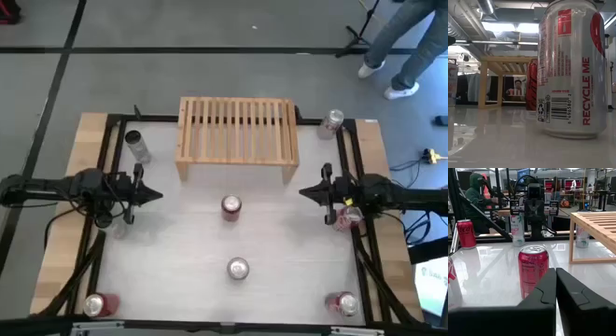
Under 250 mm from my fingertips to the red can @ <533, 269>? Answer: yes
